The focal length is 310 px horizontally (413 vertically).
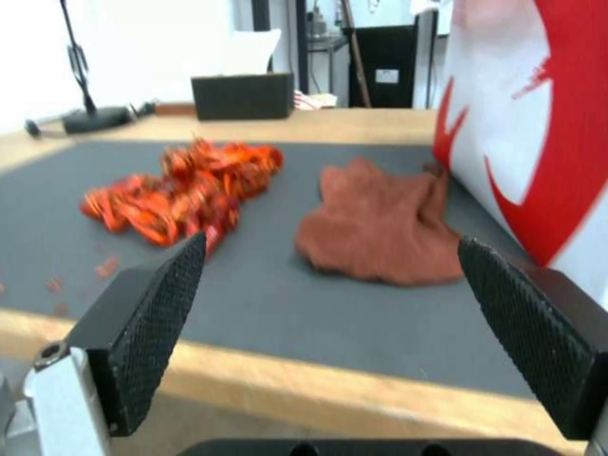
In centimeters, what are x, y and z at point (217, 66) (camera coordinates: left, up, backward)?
(26.9, 38.3, -94.9)

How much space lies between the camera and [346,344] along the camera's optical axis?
0.22 meters

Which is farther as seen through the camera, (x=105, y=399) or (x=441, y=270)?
(x=441, y=270)

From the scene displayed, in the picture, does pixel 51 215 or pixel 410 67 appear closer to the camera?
pixel 51 215

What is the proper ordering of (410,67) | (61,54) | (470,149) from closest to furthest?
(470,149)
(61,54)
(410,67)

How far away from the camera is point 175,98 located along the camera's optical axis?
3.289 feet

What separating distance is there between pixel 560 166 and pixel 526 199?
0.124 ft

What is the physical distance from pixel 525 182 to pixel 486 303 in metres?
0.24

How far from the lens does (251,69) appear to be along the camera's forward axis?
852 mm

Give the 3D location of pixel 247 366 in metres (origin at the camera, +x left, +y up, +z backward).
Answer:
(0.040, -0.071, -0.216)

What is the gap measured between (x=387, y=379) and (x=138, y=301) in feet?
0.54

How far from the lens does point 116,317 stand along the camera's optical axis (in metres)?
0.07

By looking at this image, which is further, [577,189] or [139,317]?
[577,189]

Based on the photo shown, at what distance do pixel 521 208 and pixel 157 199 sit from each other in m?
0.39

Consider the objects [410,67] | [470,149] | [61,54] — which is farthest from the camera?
[410,67]

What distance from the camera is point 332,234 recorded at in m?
0.30

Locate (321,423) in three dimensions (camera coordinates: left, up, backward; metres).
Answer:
(-0.011, -0.093, -0.199)

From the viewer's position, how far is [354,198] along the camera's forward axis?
1.146ft

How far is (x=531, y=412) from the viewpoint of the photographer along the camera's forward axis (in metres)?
0.18

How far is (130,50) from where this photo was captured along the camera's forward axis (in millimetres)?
968

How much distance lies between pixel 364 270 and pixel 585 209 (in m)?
0.17

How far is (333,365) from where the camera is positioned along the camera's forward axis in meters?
0.21

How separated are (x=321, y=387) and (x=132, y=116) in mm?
865
